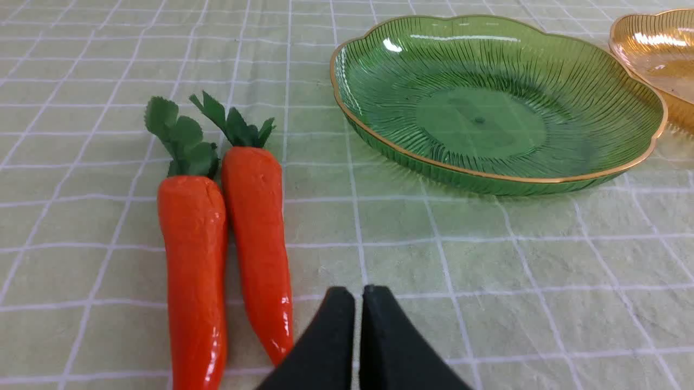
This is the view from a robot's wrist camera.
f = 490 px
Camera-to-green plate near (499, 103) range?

41.9 cm

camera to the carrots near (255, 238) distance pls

25.9 cm

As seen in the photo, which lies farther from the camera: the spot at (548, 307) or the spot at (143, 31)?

The spot at (143, 31)

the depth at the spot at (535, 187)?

30.1 cm

